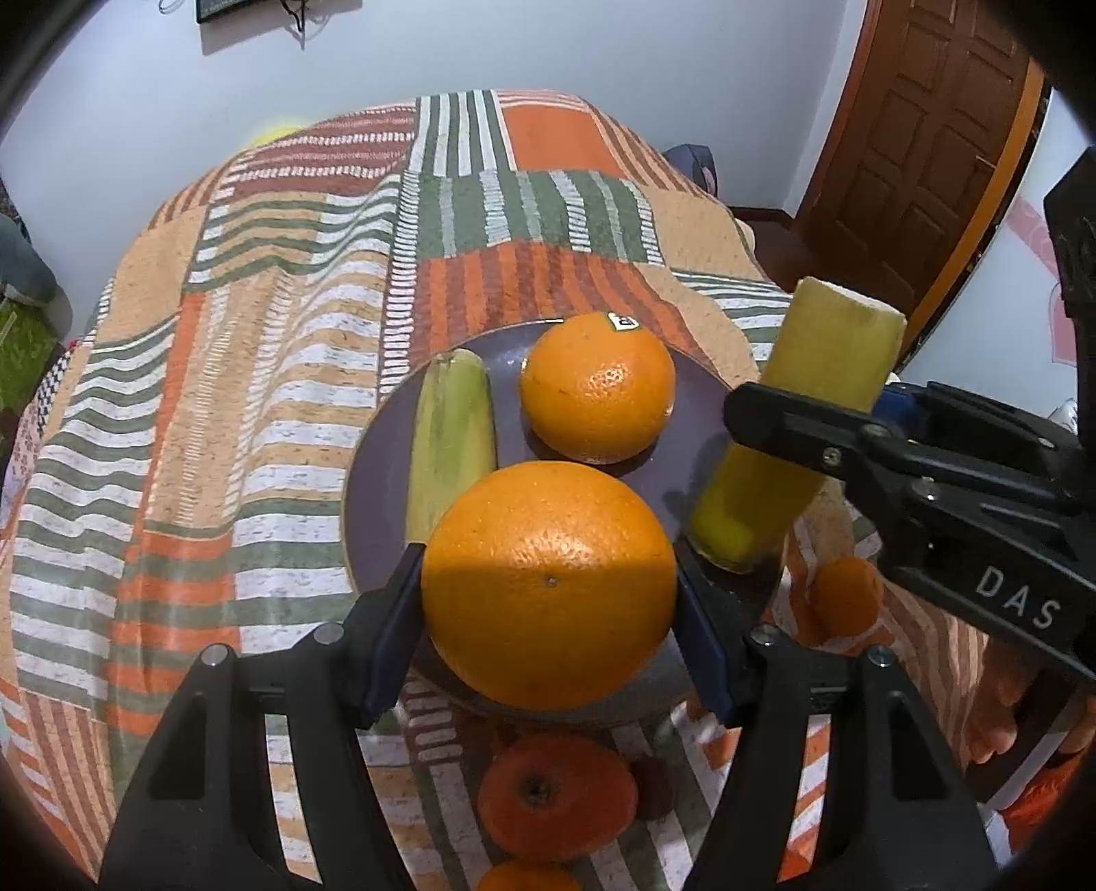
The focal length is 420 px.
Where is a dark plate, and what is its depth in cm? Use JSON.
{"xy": [384, 480], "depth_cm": 17.3}
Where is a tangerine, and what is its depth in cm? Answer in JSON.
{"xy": [555, 802], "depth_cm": 8.6}
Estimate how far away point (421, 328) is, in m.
0.236
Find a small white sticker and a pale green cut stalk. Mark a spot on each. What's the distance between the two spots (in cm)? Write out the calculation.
Small white sticker: pixel (622, 321), depth ≈ 16.8 cm
Pale green cut stalk: pixel (453, 439), depth ≈ 15.8 cm
Gap across the image ≈ 8.3 cm
Depth gap = 16.8 - 15.8 = 1.0 cm
Straight-line distance = sqrt(gap across the image^2 + depth gap^2) = sqrt(8.3^2 + 1.0^2) = 8.4 cm
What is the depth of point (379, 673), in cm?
6.6
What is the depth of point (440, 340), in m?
0.229
